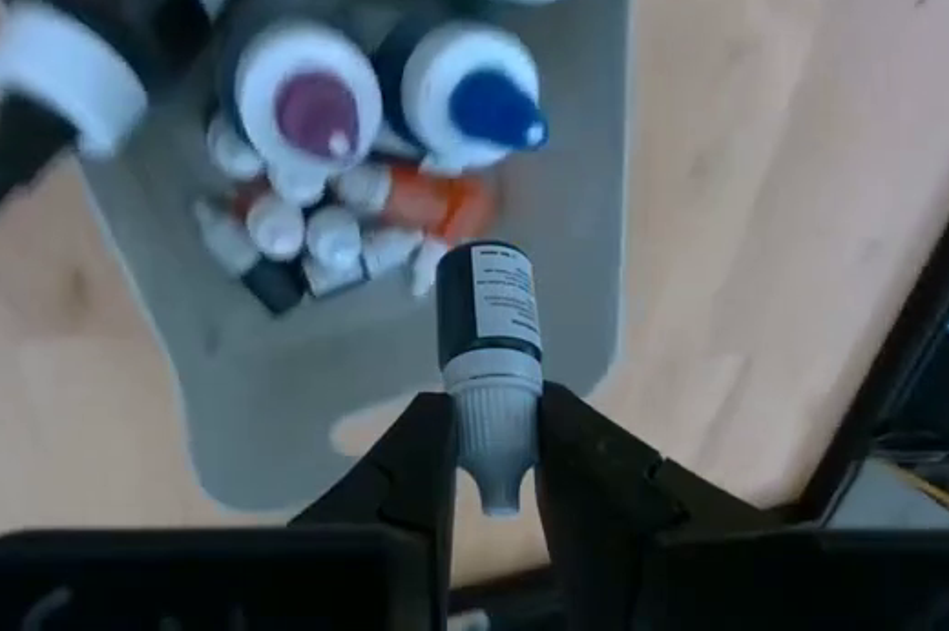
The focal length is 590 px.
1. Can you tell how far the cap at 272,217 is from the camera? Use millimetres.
Somewhere near 202 mm.
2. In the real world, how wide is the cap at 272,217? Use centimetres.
Around 1.9 cm across.
